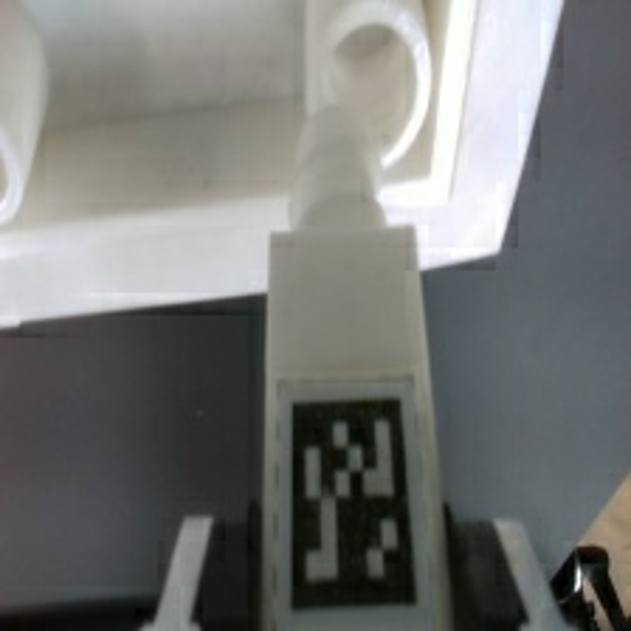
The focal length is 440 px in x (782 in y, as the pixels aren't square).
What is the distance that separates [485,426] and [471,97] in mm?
187

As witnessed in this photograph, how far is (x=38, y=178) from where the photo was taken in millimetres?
147

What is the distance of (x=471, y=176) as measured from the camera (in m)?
0.137

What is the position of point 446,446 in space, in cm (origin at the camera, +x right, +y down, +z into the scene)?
(8.3, 5.0, 29.4)

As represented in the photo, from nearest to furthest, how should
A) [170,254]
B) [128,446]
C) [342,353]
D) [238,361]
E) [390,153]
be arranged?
[342,353] → [390,153] → [170,254] → [238,361] → [128,446]

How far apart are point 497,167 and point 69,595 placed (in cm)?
43.0

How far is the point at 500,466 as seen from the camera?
0.311m

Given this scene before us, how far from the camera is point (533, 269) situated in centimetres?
20.7

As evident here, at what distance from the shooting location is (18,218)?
14.2 centimetres

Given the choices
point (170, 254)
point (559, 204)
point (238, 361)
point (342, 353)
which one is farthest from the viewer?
point (238, 361)

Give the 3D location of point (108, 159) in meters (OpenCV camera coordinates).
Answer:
(-0.070, -0.028, 0.148)

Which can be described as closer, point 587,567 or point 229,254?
point 229,254

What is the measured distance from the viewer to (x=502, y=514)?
1.172 ft

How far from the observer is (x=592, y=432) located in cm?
29.3

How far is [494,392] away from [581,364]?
0.047 metres

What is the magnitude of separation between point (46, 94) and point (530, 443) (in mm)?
288

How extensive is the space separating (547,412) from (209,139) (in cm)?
22.9

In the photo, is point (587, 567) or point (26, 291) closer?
point (26, 291)

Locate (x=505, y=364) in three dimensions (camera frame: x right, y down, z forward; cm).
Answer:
(10.3, 1.7, 24.7)

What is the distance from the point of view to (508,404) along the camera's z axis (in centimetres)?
26.9

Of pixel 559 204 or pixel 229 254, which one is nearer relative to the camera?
pixel 229 254

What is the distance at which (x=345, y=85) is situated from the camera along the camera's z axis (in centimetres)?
13.5

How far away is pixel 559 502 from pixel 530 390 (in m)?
0.122
